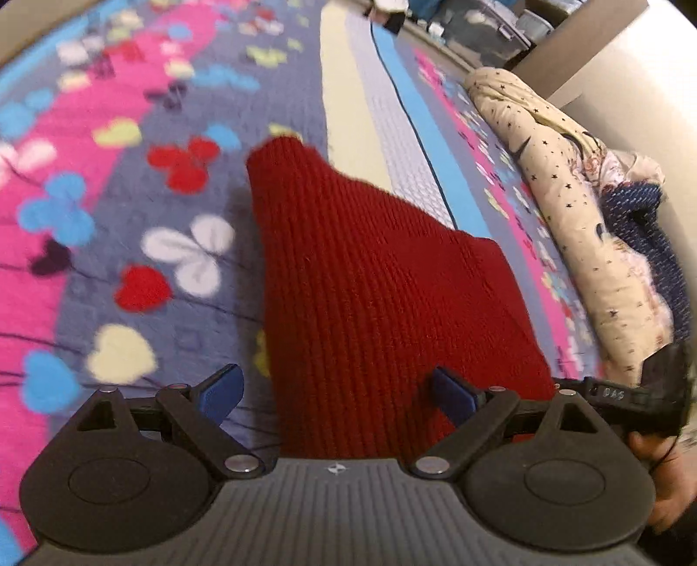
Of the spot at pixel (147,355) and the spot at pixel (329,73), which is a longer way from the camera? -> Probably the spot at pixel (329,73).
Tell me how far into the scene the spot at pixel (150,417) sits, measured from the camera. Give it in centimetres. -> It's roughly 7.7 centimetres from the lens.
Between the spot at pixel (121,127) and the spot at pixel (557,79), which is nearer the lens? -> That's the spot at pixel (121,127).
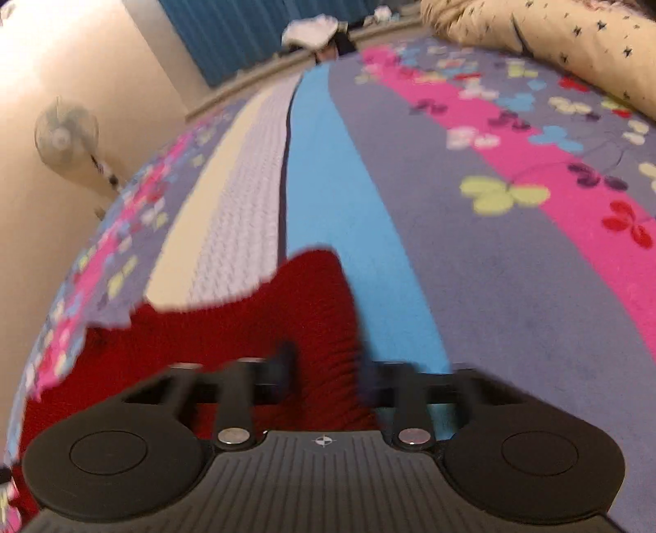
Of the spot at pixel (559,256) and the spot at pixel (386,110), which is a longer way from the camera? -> Probably the spot at pixel (386,110).
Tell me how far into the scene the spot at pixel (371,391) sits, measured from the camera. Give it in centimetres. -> It's roughly 8.7 centimetres from the lens.
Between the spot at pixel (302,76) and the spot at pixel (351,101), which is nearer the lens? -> That's the spot at pixel (351,101).
